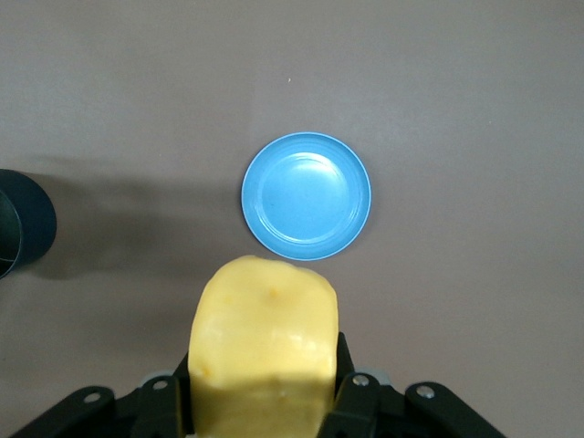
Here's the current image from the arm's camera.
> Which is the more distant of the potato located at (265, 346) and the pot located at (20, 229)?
The pot.
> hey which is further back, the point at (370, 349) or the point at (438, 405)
The point at (370, 349).
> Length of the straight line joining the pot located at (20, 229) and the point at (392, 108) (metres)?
Roughly 0.559 metres.
